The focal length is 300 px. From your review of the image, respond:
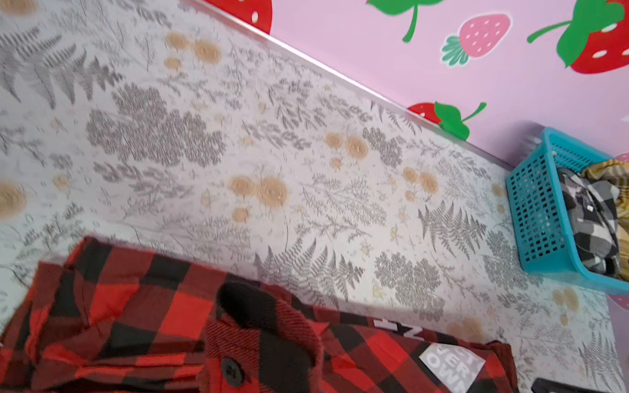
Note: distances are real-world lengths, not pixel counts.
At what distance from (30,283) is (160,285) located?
0.118m

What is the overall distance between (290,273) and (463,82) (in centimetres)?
43.1

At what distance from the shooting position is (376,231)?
449mm

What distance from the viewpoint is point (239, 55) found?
0.490 metres

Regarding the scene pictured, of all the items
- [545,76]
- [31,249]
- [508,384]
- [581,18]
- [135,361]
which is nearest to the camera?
[135,361]

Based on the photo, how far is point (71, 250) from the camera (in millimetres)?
306

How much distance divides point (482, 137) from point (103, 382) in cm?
71.4

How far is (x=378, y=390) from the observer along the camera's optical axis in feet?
1.058

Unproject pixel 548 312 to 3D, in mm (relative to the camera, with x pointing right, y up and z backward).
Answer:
(417, -195, -514)

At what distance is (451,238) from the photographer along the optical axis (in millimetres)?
499

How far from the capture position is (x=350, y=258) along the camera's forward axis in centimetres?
41.4

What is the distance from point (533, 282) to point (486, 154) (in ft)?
0.829

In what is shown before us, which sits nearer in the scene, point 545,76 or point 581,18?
point 581,18

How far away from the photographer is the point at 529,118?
59.2 centimetres

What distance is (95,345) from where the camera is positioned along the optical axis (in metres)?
0.262

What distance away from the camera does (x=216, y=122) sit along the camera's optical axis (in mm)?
426

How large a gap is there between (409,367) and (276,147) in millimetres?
326

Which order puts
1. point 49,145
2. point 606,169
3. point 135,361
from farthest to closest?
point 606,169, point 49,145, point 135,361

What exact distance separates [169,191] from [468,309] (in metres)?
0.457

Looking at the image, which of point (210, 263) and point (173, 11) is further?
point (173, 11)

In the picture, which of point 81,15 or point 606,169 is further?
point 606,169

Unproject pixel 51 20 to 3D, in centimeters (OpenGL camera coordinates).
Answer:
(-32.7, 20.3, -40.1)

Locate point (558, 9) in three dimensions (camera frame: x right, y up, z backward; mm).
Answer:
(333, 235, -442)
